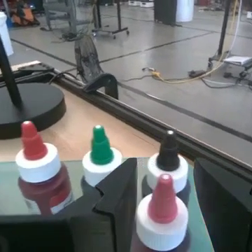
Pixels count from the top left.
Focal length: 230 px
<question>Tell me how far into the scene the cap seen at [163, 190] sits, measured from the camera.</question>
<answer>Approx. 11.1 cm</answer>
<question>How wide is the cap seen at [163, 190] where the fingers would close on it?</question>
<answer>Approx. 1.2 cm</answer>
